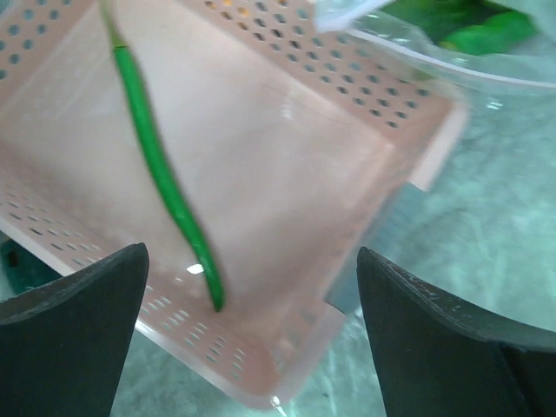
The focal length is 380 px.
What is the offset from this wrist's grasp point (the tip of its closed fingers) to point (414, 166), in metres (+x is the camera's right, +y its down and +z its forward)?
(0.088, -0.042, 0.067)

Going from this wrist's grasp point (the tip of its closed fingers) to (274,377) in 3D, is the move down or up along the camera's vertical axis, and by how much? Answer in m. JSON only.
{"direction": "down", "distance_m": 0.070}

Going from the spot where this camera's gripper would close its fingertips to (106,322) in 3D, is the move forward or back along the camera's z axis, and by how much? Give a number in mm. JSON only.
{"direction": "back", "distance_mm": 40}

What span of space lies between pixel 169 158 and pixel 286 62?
0.379 feet

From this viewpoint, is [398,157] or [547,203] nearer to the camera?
[398,157]

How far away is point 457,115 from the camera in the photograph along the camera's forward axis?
0.22 metres

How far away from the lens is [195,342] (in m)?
0.20

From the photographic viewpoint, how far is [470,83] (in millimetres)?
150

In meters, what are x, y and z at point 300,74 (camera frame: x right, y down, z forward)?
(0.017, -0.104, 0.291)

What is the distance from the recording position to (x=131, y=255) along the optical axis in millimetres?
129

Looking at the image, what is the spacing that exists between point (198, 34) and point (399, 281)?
27.1cm

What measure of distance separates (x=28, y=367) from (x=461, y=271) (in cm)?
28.5

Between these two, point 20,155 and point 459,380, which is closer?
point 459,380

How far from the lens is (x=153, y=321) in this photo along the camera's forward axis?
19.5 cm

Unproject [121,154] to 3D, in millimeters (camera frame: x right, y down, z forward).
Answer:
(-119, -41, 281)

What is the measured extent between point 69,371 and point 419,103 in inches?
9.19

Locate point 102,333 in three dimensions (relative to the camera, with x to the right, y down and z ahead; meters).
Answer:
(-0.051, 0.036, 0.107)

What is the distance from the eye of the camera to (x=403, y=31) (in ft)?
0.44

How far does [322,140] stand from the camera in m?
0.29

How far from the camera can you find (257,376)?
20.6 centimetres

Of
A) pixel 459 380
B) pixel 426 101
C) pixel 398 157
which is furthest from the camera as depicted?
pixel 398 157

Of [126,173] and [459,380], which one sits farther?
[126,173]

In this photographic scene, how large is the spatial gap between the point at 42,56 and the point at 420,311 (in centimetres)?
32.4

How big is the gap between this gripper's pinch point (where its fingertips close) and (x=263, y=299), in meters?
0.13

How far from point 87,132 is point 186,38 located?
108mm

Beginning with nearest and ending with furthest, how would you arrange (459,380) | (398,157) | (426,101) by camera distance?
(459,380) < (426,101) < (398,157)

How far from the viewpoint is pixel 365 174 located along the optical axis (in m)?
0.29
